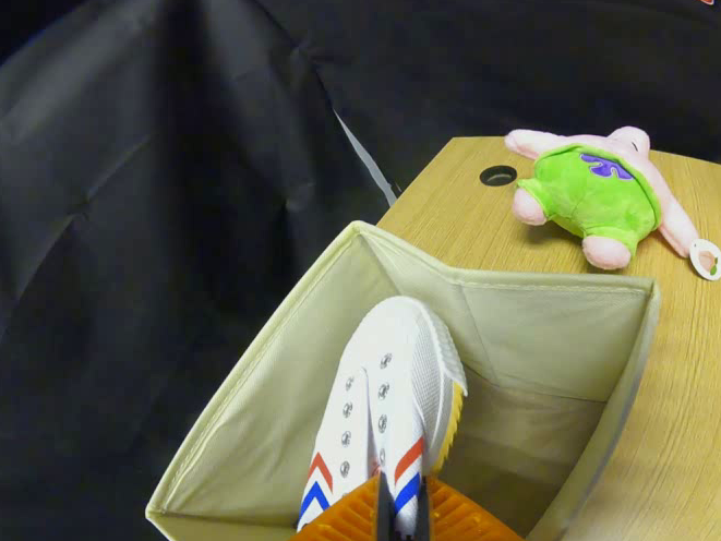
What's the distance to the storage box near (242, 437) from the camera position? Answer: About 8.4 inches
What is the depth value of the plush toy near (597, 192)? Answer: About 11.1 inches
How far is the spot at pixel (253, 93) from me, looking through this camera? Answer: About 28.2 inches
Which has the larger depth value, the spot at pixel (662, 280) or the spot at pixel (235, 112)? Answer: The spot at pixel (235, 112)
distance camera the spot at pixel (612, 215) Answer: About 11.0 inches
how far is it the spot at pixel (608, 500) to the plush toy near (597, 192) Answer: About 12.5 inches
